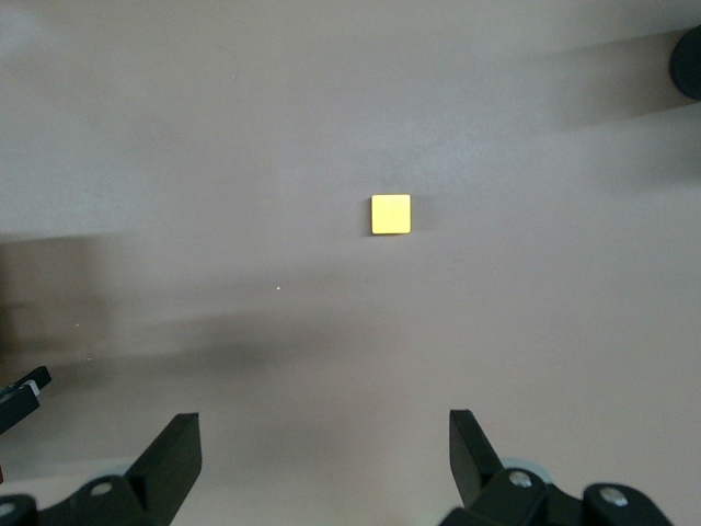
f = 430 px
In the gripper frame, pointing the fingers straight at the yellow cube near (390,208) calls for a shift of 2.5 inches right and 3.4 inches up.
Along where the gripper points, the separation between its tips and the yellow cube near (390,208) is 15.9 inches.
